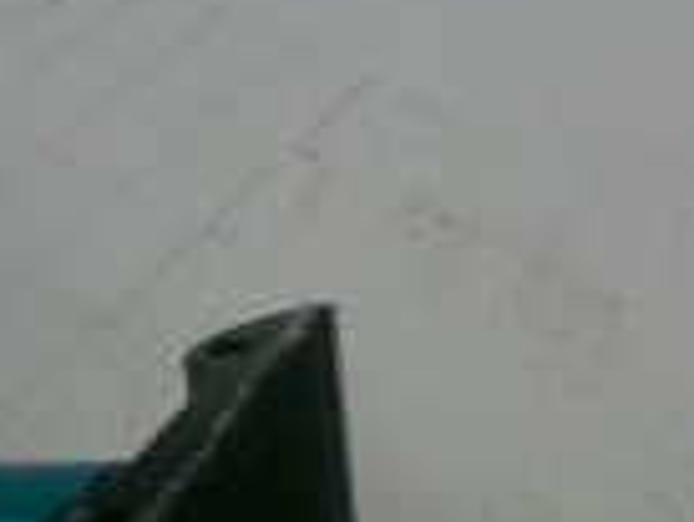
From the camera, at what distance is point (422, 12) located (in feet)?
0.78

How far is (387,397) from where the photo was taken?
17.4 cm

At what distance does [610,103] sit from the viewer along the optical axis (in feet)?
0.69

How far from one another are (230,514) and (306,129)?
142 mm

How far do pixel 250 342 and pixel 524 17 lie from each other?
0.15m

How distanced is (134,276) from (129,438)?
33 mm

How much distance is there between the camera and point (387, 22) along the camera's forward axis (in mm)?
237

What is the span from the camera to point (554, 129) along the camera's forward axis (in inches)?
8.22

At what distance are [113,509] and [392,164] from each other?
0.14 meters

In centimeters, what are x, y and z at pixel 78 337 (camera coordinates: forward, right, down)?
(19.1, -4.1, 1.3)

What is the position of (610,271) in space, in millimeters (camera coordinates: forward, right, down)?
(184, 45, 2)

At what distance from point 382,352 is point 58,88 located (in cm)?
9.4

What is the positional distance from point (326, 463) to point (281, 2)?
159 mm

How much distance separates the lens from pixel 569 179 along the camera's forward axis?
199 mm

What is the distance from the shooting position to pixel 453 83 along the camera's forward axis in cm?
22.1

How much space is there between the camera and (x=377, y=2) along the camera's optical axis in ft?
0.79

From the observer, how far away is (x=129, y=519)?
0.238 ft

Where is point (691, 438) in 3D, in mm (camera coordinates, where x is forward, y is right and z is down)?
(160, 52, 27)
